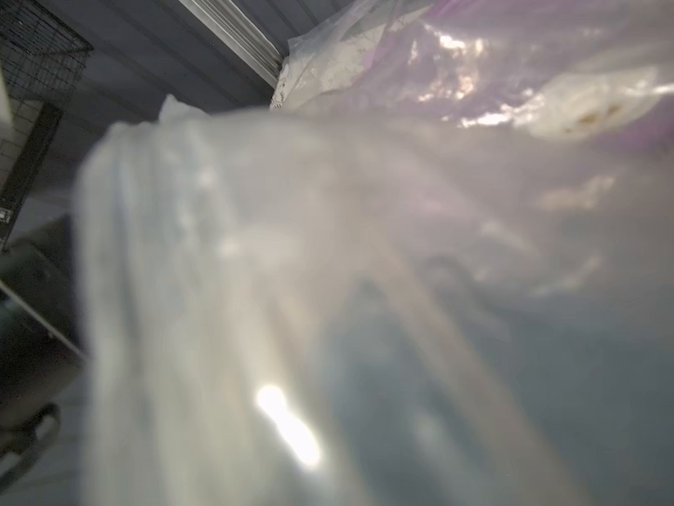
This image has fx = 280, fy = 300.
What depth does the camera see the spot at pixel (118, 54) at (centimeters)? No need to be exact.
44 cm.
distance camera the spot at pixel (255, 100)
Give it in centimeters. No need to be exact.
59 cm.
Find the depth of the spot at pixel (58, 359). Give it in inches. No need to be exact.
4 in.
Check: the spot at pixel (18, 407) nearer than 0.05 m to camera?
No.
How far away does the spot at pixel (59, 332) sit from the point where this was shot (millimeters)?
98 mm.
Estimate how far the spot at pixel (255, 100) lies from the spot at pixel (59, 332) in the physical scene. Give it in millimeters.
596 mm.
